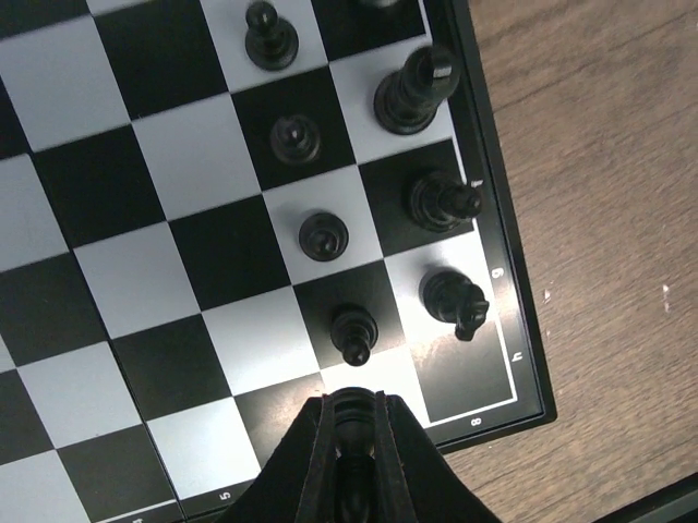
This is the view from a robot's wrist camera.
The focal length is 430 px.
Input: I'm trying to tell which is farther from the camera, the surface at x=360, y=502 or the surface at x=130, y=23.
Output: the surface at x=130, y=23
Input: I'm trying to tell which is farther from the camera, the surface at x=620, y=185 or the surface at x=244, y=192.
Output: the surface at x=620, y=185
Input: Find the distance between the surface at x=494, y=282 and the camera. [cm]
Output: 14.6 cm
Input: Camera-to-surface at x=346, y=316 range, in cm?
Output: 14.1 cm
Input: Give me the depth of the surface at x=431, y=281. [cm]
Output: 14.3 cm
